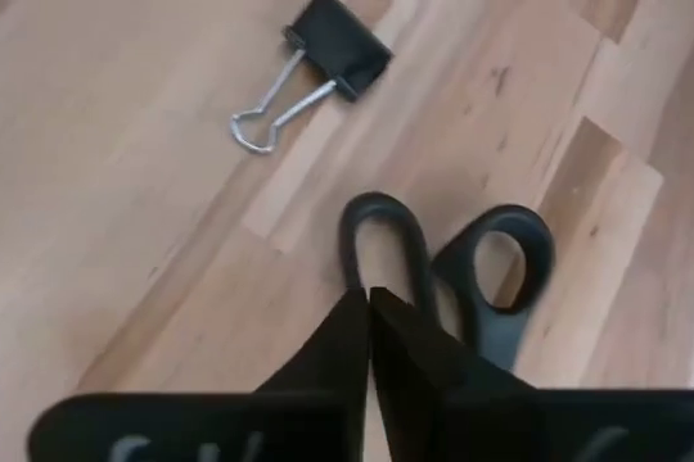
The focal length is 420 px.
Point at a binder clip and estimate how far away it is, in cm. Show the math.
Pixel: (329, 39)
Opposite edges: (242, 145), (360, 22)
Span in pixels = √((360 - 242)² + (145 - 22)²) = 170 px
True span ≈ 5.6 cm
Depth = focal length × true span / span in pixels = 420 × 5.6 / 170 = 13.8 cm
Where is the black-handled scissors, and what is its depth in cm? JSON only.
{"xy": [492, 322], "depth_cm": 13.0}
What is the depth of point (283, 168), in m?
0.13
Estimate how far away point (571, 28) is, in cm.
16.5
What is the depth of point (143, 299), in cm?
11.7
